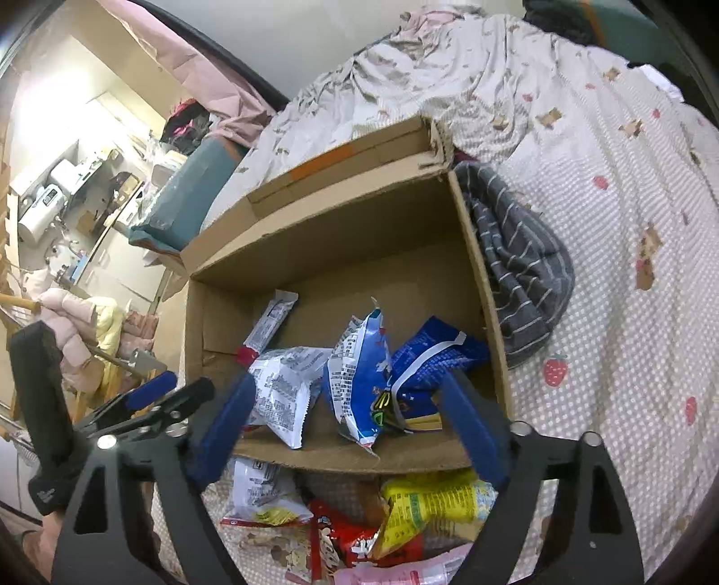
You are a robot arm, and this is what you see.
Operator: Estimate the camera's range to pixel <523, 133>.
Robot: 29.5 centimeters or so.
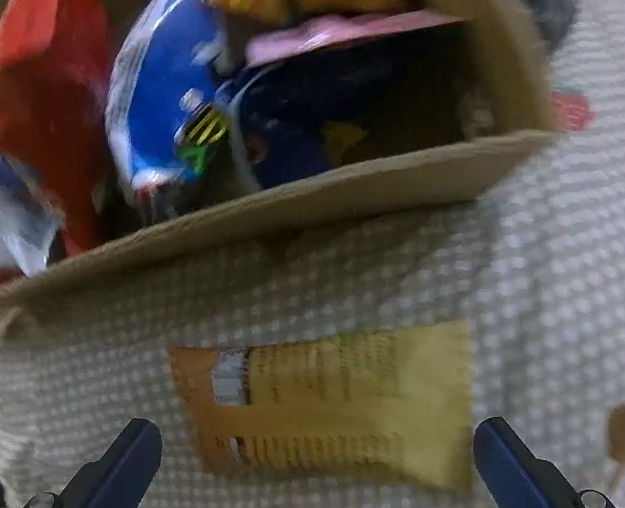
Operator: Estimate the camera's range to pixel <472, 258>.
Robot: 12.1 centimeters or so.
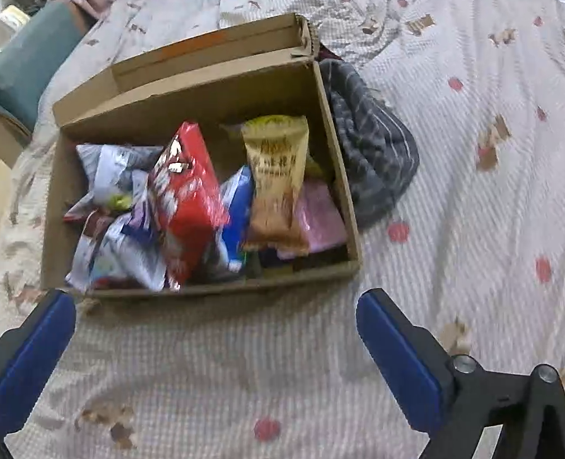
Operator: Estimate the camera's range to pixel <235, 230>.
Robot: 28.2 centimeters or so.
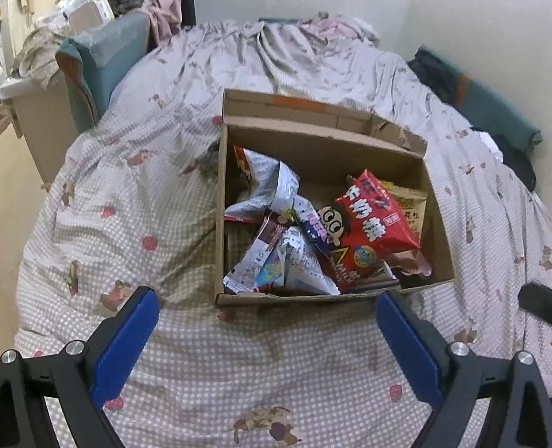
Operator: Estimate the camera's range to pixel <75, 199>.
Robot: 34.5 centimeters or so.
